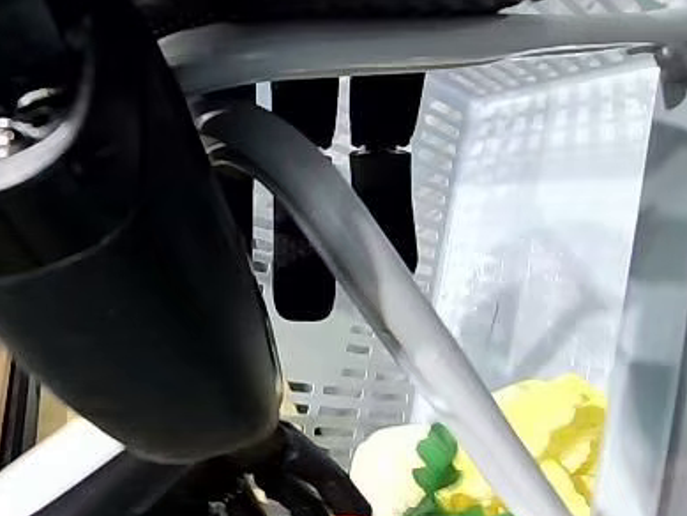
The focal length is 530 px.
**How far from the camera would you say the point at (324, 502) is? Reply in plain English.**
The picture puts the point at (324, 502) at a depth of 238 millimetres.

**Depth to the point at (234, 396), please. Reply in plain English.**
The depth at the point at (234, 396) is 74 millimetres.

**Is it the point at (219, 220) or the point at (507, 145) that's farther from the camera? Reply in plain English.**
Of the pair the point at (219, 220) and the point at (507, 145), the one farther out is the point at (507, 145).

